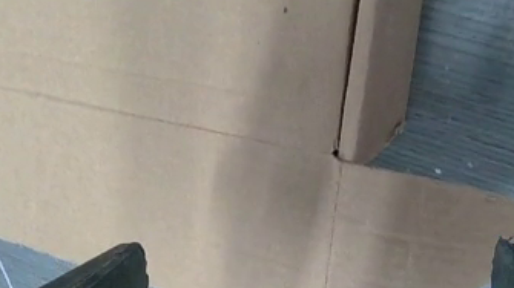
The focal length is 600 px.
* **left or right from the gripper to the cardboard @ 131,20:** left
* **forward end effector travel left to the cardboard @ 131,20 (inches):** 2.5
